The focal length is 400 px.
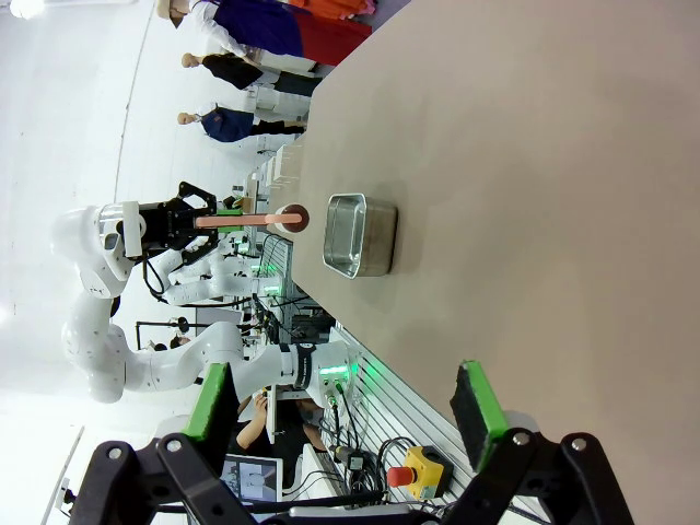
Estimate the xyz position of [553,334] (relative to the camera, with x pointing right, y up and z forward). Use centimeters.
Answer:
(17.0, -5.4, 30.1)

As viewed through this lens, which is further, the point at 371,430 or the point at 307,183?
the point at 307,183

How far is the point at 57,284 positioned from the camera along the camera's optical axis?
3.494 metres

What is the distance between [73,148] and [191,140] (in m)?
1.322

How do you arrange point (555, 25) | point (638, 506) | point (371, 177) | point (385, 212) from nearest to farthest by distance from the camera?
point (638, 506)
point (555, 25)
point (385, 212)
point (371, 177)

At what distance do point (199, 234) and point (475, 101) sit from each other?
17.48 inches

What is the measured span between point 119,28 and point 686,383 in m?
4.823

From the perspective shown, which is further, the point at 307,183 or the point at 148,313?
the point at 148,313

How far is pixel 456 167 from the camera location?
17.57 inches

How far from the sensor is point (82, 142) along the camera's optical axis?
3305 mm

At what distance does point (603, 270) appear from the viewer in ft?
0.846

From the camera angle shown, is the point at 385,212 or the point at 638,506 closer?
the point at 638,506

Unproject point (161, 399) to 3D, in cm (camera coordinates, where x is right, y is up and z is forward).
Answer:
(-224.1, -153.0, 415.5)

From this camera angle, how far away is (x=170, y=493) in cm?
9.0

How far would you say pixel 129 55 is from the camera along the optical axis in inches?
129.17

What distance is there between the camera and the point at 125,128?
3.438m

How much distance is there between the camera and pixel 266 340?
2.476 metres

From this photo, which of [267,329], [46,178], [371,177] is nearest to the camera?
[371,177]

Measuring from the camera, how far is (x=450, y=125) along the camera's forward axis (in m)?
0.461

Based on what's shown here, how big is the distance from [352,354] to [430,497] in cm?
49.2

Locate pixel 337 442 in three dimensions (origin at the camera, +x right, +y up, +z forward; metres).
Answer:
(-0.040, -0.507, 1.096)

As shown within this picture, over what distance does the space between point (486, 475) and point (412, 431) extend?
74.1 centimetres

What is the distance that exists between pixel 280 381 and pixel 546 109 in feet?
3.010
